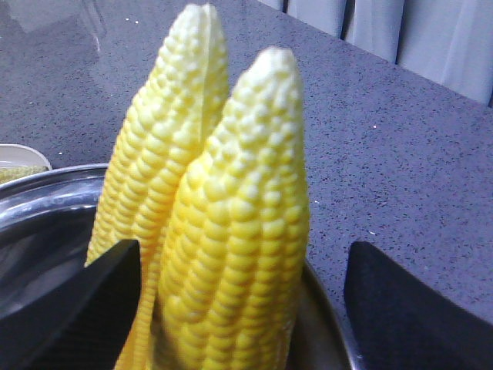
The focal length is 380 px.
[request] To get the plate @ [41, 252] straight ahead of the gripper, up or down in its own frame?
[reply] down
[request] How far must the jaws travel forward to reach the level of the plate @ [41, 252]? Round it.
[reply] around 8 cm
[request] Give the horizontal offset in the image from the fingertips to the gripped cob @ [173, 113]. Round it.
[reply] left: 2 cm
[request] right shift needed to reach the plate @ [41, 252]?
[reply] nope
